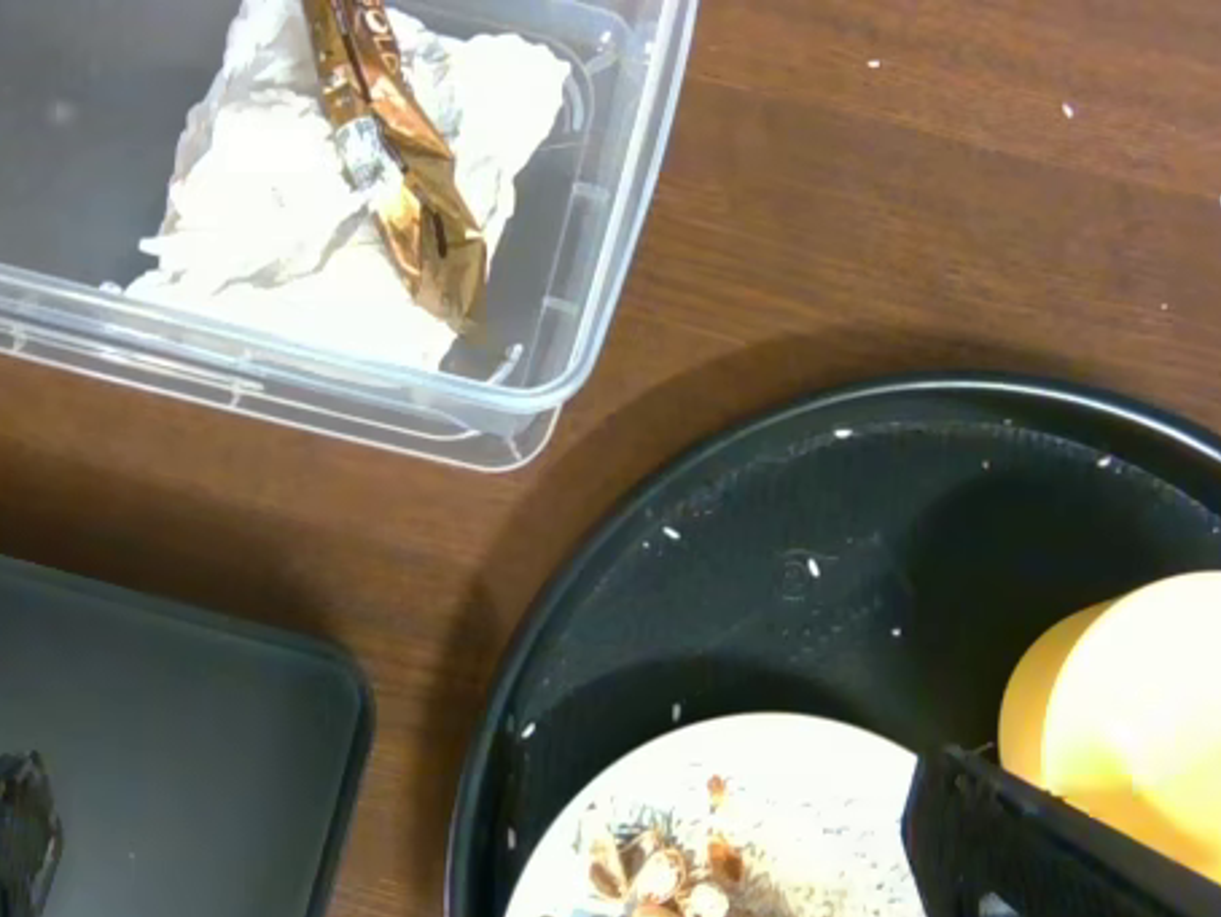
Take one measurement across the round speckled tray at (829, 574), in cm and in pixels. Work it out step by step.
Physical size ≈ 28.9 cm
Edge pixels: (469, 756), (1217, 440)
Size in pixels = √((1217 - 469)² + (756 - 440)²) = 812 px
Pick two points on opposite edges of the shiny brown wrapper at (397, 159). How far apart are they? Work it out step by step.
Physical size ≈ 3.3 cm
Edge pixels: (354, 179), (442, 139)
Size in pixels = √((442 - 354)² + (179 - 139)²) = 97 px
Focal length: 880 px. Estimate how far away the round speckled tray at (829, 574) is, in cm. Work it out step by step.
Depth = focal length × physical size / size in pixels = 880 × 28.9 / 812 = 31.3 cm
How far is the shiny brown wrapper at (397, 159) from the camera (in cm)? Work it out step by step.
Depth = focal length × physical size / size in pixels = 880 × 3.3 / 97 = 29.9 cm
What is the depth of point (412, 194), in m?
0.297
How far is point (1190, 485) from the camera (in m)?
0.319
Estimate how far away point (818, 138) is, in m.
0.347
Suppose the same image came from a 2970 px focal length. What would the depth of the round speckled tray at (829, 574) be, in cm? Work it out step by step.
Depth = focal length × physical size / size in pixels = 2970 × 28.9 / 812 = 105.7 cm
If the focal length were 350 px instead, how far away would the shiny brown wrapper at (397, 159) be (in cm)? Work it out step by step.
Depth = focal length × physical size / size in pixels = 350 × 3.3 / 97 = 11.9 cm
